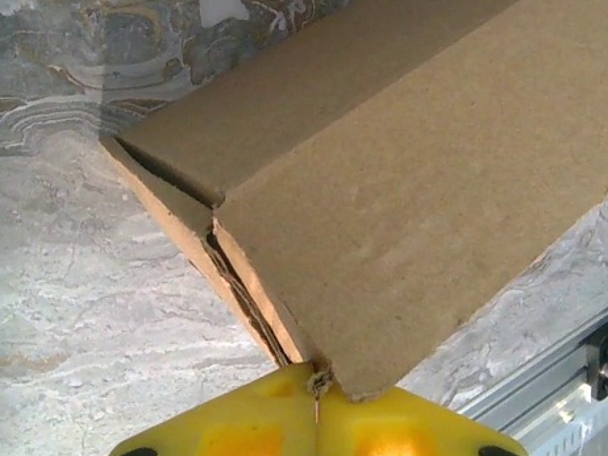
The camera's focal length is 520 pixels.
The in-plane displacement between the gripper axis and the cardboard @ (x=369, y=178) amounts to 9 millimeters to the right and 38 millimeters up.
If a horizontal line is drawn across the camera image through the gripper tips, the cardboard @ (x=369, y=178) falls above it.
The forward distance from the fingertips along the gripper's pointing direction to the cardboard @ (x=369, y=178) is 10 millimeters.
